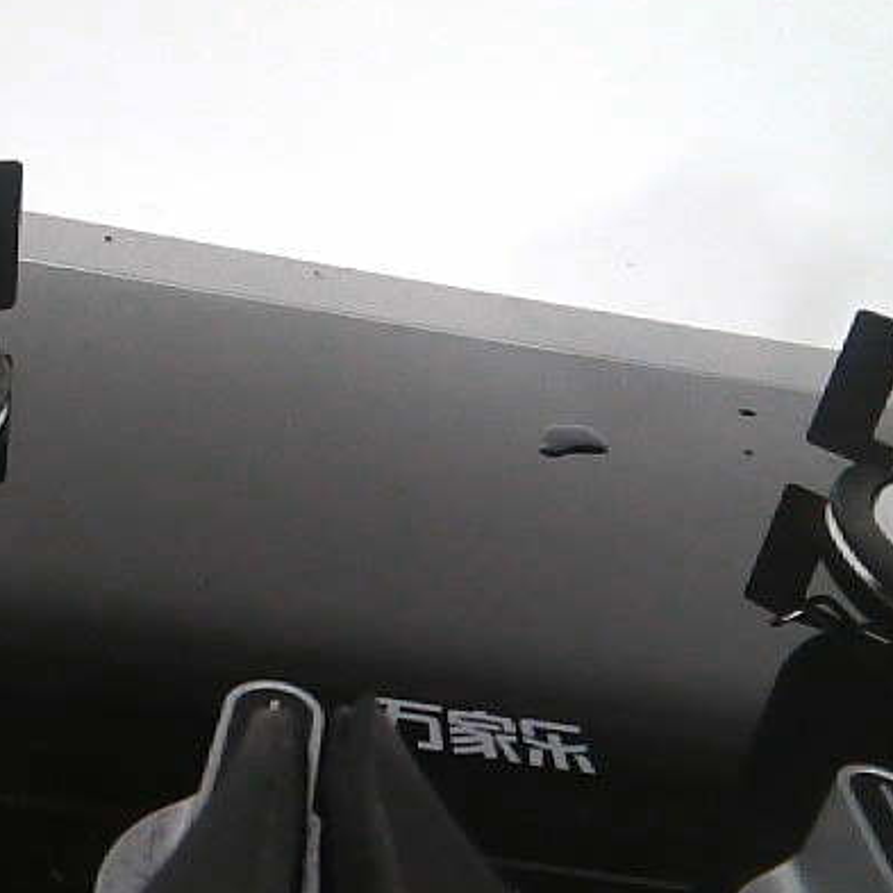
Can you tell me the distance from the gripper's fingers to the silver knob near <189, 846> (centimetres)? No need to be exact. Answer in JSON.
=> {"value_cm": 3}
